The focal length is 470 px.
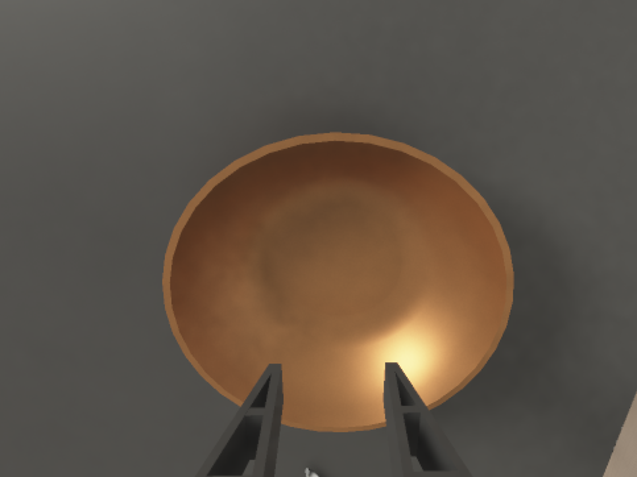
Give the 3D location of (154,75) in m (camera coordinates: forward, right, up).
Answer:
(0.198, -0.068, 0.068)

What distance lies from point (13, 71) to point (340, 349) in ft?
0.627

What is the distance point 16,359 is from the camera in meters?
0.267

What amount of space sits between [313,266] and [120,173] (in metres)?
0.097

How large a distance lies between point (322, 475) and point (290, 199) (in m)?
0.187

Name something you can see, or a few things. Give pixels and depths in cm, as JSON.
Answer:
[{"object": "bowl", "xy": [338, 277], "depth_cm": 23.1}]

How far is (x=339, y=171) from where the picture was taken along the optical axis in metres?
0.199

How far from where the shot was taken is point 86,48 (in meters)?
0.194

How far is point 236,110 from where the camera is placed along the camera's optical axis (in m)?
0.202

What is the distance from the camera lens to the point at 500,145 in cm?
20.2

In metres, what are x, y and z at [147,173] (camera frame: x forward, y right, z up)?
(0.216, -0.077, 0.030)

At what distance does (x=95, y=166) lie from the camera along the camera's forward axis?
0.710ft

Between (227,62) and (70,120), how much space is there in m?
0.074

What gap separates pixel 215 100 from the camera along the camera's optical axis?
20.1cm

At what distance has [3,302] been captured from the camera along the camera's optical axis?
0.251 meters
